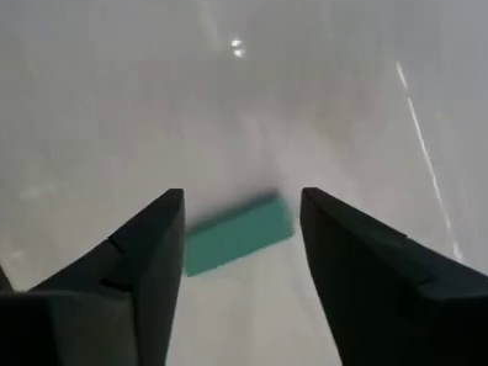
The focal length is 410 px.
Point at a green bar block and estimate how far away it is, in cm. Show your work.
Location: (239, 234)
Endpoints: (224, 209), (244, 255)
Span in pixels = √((244 − 224)² + (255 − 209)²) = 50 px
Physical span ≈ 3.1 cm
Distance from the camera = focal length × physical span / span in pixels = 410 × 3.1 / 50 = 25.4 cm
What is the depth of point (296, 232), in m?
0.25
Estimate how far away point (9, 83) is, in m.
0.26
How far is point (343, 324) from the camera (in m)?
0.08
